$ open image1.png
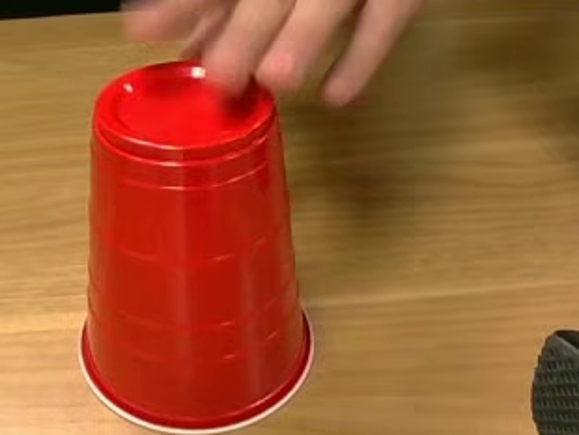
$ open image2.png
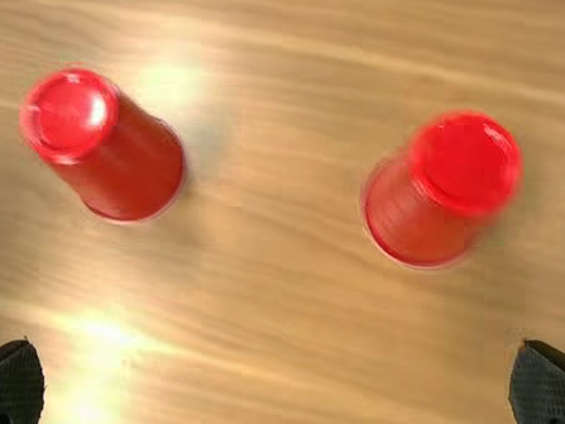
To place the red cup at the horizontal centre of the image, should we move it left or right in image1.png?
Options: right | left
right
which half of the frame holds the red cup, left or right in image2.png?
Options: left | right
left
